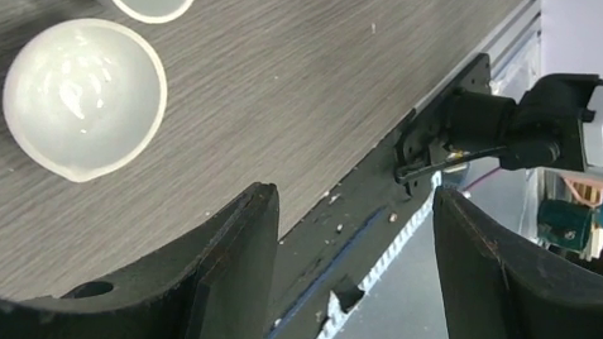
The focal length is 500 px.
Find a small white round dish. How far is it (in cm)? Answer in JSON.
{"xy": [84, 99], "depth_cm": 20.9}
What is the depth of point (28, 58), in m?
0.18
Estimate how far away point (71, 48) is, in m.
0.20
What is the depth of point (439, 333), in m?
0.62
